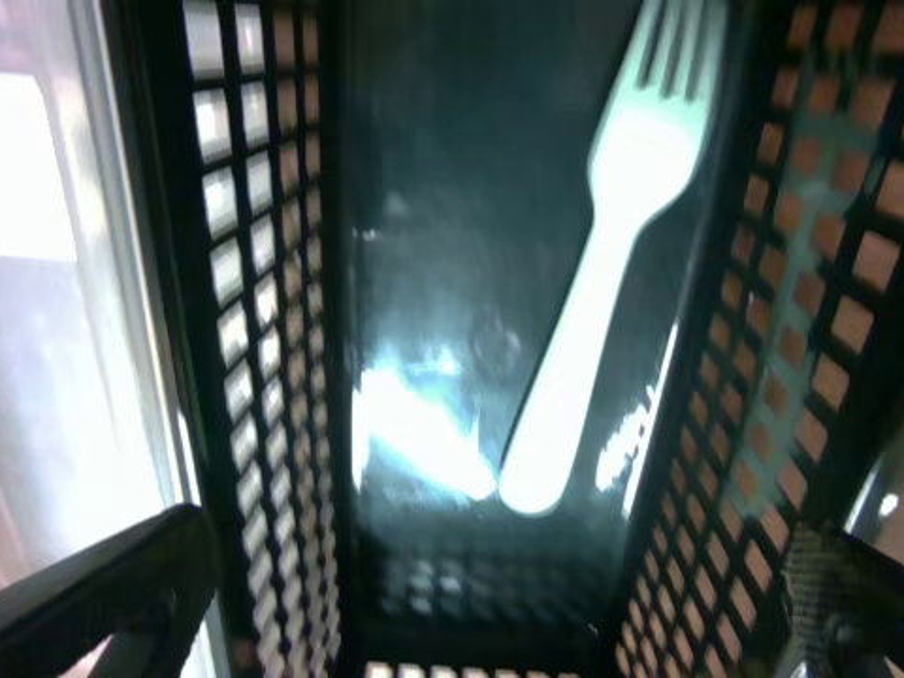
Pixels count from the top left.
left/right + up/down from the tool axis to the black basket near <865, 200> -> Right: 0.067 meters; up: 0.048 meters.
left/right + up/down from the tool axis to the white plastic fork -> Right: 0.042 meters; up: 0.064 meters.
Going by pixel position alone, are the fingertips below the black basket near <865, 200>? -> Yes.
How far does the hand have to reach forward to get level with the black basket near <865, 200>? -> Around 0.039 meters.
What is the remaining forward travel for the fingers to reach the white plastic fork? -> Around 0.095 meters.
